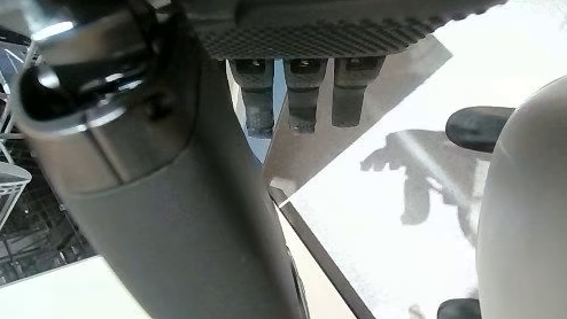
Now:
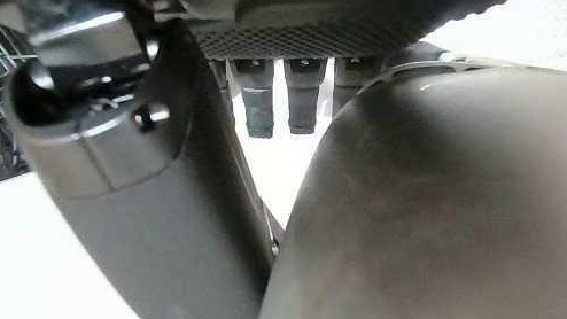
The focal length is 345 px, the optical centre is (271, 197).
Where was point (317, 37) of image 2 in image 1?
on the gripper
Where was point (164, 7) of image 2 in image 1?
on the gripper
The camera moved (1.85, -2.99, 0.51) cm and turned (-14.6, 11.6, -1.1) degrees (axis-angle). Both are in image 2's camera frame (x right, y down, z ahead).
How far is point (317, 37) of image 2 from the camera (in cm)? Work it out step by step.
In image 1: it moves with the camera, so can't triangulate
Depth by eye ≈ 6.8 cm
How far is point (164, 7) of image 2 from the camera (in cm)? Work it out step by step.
In image 1: it moves with the camera, so can't triangulate
Depth by eye ≈ 5.2 cm
